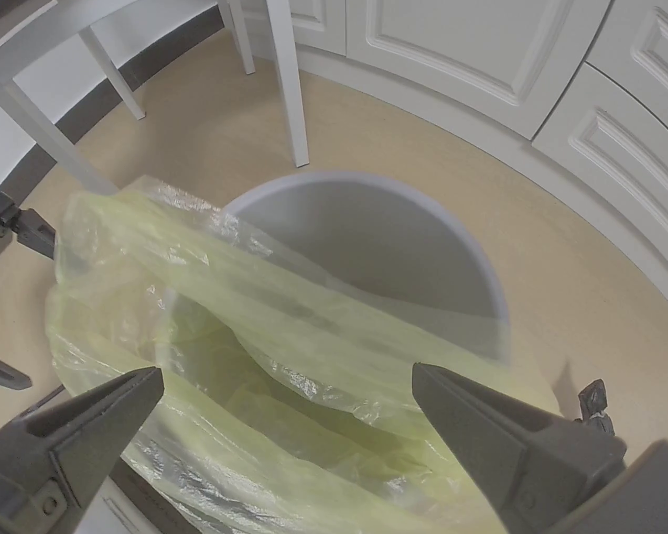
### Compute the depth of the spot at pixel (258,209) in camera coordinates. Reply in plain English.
The z-distance from the camera to the spot at pixel (258,209) is 19.5 centimeters.

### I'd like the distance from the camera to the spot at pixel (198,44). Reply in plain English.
Measured from the camera, the spot at pixel (198,44) is 66.1 centimeters away.

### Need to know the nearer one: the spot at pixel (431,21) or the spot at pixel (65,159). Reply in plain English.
When the spot at pixel (431,21) and the spot at pixel (65,159) are compared by distance to the camera, the closer is the spot at pixel (65,159).

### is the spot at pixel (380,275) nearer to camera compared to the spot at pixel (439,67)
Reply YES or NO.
YES

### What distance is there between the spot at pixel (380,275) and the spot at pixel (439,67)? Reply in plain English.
Taking depth into account, the spot at pixel (380,275) and the spot at pixel (439,67) are 40.8 centimeters apart.

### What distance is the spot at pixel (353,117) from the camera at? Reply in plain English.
The camera sees the spot at pixel (353,117) at a depth of 53.6 centimeters.

